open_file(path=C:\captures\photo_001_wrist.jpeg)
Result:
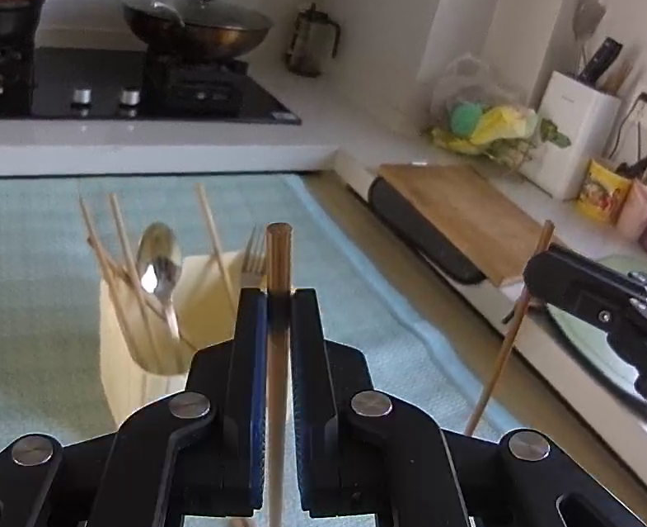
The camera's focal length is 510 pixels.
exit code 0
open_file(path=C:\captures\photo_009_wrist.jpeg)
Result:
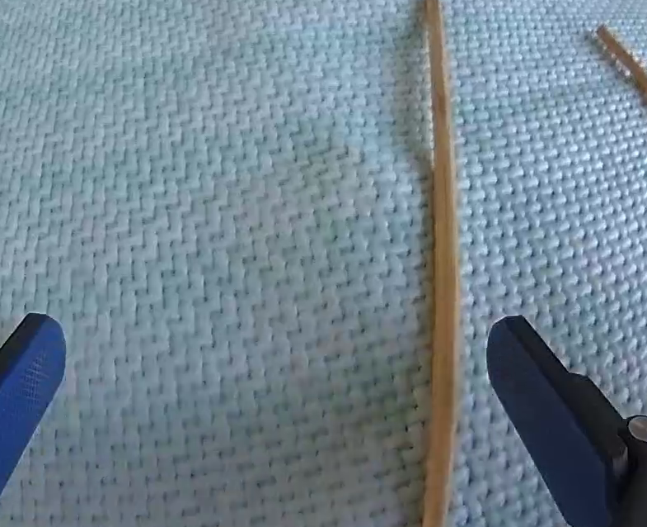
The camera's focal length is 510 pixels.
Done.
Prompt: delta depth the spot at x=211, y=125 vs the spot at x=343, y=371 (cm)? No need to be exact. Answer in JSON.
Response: {"answer_cm": 3}

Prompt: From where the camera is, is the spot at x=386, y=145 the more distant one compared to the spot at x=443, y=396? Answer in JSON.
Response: {"answer": true}

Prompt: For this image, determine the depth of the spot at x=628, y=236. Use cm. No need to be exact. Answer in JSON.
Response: {"answer_cm": 16}

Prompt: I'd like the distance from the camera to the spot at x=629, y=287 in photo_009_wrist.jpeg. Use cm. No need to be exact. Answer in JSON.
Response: {"answer_cm": 15}

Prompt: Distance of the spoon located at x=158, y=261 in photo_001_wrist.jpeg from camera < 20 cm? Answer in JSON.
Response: {"answer": false}

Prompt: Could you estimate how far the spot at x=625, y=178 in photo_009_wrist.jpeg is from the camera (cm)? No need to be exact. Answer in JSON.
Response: {"answer_cm": 17}

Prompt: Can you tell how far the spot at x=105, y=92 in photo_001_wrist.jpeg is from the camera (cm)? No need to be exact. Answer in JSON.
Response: {"answer_cm": 84}

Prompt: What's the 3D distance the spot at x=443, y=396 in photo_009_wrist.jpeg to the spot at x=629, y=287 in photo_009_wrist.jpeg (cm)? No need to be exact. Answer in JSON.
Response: {"answer_cm": 8}

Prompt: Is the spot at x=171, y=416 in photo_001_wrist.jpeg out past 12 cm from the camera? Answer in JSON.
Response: {"answer": false}

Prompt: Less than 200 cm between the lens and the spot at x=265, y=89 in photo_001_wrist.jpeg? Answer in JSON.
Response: {"answer": true}

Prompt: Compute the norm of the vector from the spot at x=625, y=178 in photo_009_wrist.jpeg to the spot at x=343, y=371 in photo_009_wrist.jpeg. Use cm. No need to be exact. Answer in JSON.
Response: {"answer_cm": 13}

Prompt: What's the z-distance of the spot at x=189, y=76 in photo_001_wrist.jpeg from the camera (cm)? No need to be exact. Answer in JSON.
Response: {"answer_cm": 92}

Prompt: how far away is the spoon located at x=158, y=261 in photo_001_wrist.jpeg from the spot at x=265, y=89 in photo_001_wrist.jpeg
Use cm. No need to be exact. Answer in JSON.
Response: {"answer_cm": 80}

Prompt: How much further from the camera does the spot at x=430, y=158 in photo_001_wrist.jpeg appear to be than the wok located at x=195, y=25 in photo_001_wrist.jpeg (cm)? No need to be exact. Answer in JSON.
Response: {"answer_cm": 18}

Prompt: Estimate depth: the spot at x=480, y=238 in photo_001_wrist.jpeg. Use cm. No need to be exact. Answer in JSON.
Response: {"answer_cm": 72}

